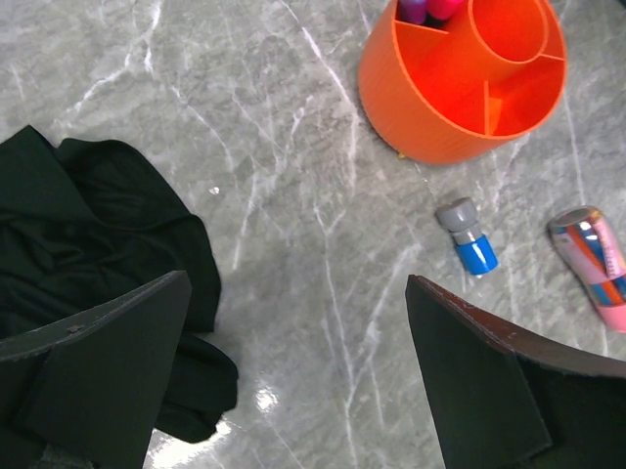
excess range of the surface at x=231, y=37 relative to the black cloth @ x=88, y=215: 87mm
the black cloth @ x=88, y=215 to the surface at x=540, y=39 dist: 328mm
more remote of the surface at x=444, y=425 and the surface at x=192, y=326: the surface at x=192, y=326
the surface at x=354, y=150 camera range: 348mm
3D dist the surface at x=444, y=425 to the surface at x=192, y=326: 220mm
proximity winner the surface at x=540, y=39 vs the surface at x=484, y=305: the surface at x=540, y=39
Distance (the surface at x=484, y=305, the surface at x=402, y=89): 219mm
